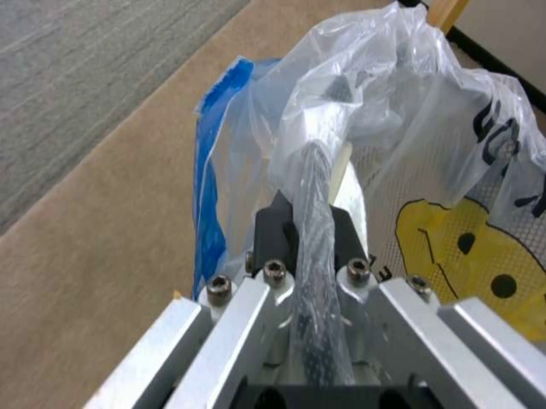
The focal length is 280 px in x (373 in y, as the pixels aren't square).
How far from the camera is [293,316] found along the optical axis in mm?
95

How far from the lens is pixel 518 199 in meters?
0.177

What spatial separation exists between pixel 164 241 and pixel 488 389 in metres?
0.485

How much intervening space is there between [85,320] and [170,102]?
368 mm

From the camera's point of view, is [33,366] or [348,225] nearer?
[348,225]

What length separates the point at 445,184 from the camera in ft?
0.639

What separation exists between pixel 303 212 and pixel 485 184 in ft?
0.491

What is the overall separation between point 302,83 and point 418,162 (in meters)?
0.102

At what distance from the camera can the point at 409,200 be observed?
206 millimetres

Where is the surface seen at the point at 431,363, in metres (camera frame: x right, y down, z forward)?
(0.037, 0.028, 0.066)

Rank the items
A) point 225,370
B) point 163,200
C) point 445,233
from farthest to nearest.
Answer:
point 163,200 > point 445,233 > point 225,370

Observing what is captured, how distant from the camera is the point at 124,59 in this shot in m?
0.627

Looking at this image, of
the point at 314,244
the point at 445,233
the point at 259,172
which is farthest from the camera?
the point at 445,233

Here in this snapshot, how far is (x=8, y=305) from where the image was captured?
37.7 centimetres

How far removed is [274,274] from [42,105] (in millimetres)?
633

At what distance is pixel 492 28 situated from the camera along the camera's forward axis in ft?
3.868

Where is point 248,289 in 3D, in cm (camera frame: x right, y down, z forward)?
(-0.8, 1.9, 8.6)

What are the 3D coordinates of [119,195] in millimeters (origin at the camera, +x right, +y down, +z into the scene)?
(-279, -15, 489)

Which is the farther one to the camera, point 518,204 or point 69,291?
point 69,291

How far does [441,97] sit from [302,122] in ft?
0.321

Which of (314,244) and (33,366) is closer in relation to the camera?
(314,244)

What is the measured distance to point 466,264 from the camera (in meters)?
0.207

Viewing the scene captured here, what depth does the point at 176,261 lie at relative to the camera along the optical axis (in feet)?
1.551
